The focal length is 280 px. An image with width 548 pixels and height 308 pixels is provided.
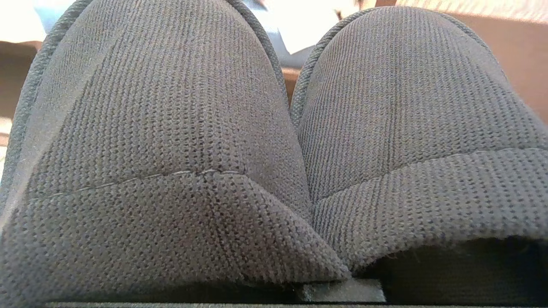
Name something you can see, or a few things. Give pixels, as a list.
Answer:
- slippers (171, 128)

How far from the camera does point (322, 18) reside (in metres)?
0.607

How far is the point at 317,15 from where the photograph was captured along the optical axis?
1.996 ft
